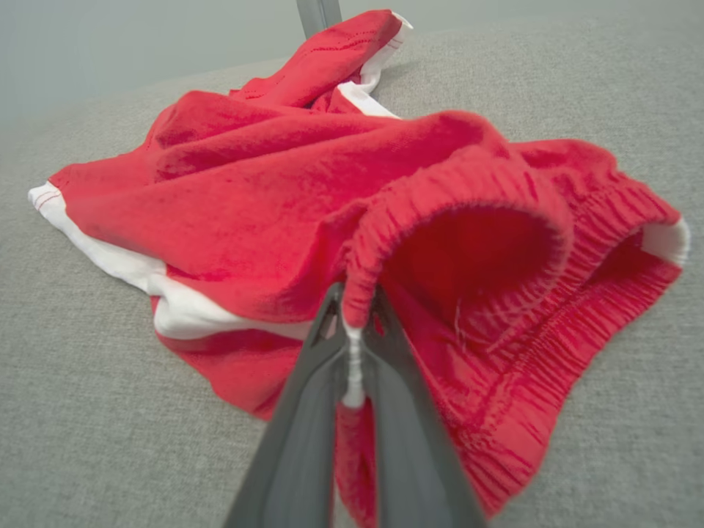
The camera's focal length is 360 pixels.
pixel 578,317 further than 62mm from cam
Yep.
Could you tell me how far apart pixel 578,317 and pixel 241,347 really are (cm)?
About 11.6cm.
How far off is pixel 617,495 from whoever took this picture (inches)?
About 3.9in.
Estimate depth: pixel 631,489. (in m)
About 0.099m.
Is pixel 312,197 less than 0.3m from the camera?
Yep.
